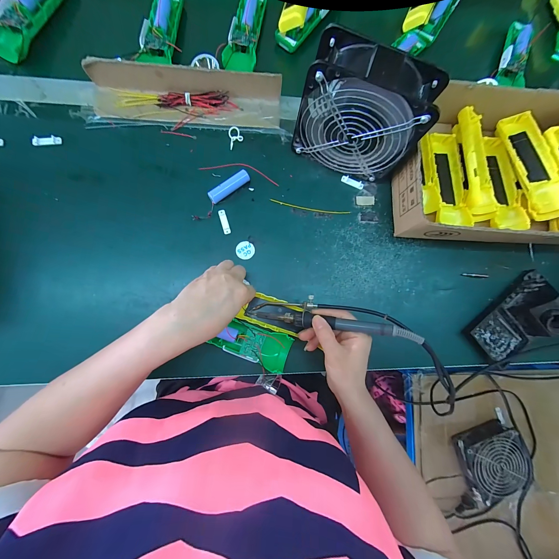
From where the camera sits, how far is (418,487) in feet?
0.950

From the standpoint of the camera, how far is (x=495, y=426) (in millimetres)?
537

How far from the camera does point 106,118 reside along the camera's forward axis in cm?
37.6

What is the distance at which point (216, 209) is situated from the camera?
37.4cm

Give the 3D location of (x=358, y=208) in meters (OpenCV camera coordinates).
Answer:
(0.127, -0.114, 0.397)

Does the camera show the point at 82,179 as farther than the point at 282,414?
Yes

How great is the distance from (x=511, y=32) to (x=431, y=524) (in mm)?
829

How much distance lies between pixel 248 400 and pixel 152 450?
0.310 ft

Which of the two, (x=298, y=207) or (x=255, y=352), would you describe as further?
(x=298, y=207)

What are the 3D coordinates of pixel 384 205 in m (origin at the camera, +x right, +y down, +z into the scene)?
(0.171, -0.121, 0.401)

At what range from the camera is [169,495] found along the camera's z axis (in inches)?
6.63

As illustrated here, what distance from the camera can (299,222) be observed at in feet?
1.260

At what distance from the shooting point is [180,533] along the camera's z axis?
154 millimetres

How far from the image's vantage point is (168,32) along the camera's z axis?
15.55 inches

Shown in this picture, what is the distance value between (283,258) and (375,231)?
0.156 m

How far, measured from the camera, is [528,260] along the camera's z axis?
42.2cm

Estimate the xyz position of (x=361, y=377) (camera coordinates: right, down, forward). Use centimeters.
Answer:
(9.7, 11.7, 29.5)

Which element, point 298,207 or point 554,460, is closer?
point 298,207

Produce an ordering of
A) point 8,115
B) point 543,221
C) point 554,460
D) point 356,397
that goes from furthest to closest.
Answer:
point 554,460 → point 543,221 → point 8,115 → point 356,397

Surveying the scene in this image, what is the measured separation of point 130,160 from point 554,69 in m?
0.855

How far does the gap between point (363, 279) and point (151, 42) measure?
49.1 cm

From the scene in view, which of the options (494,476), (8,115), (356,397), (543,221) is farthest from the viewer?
(494,476)

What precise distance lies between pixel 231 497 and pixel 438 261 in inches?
16.24
